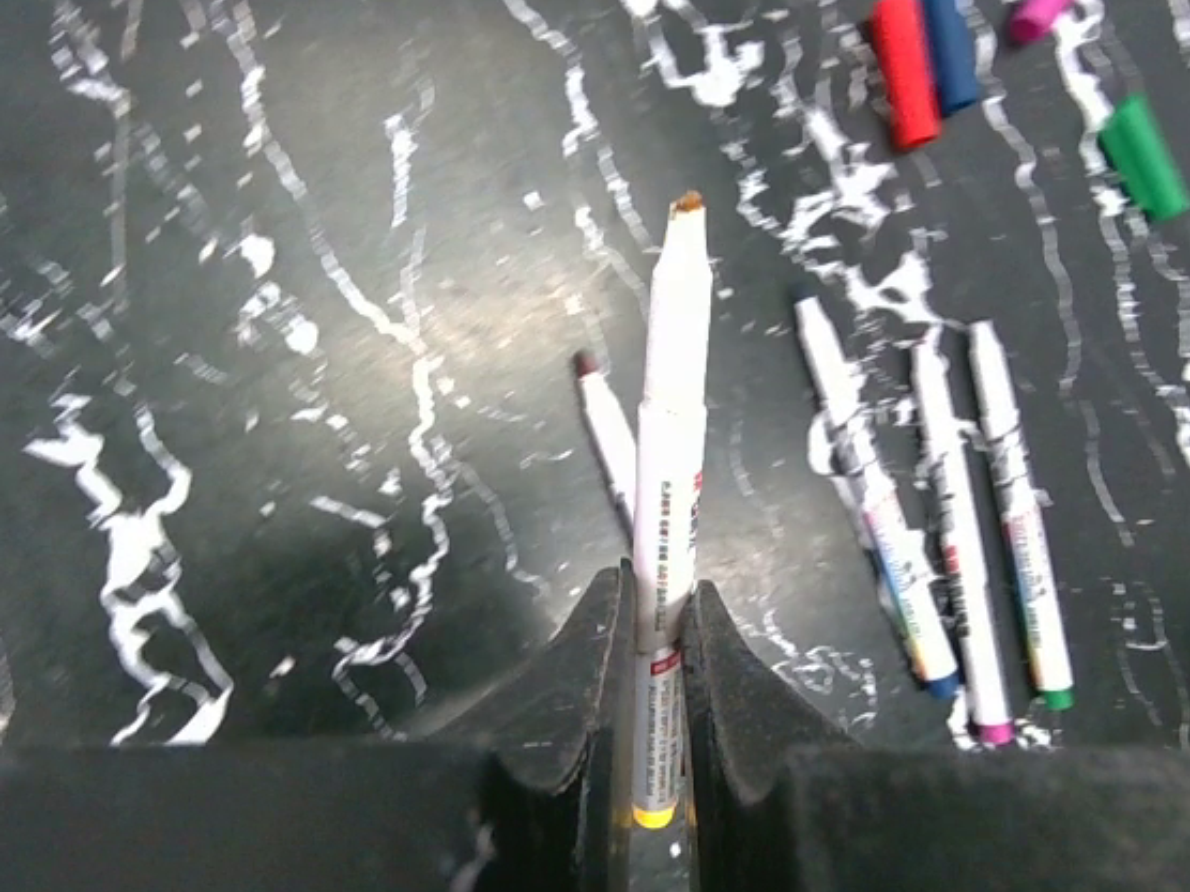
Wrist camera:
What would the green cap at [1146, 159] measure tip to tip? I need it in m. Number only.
0.042
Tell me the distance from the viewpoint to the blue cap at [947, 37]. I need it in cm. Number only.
25.1
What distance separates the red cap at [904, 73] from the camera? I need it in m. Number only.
0.248
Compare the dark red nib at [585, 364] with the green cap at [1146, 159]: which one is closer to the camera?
dark red nib
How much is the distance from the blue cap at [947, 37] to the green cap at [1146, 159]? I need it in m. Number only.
0.083
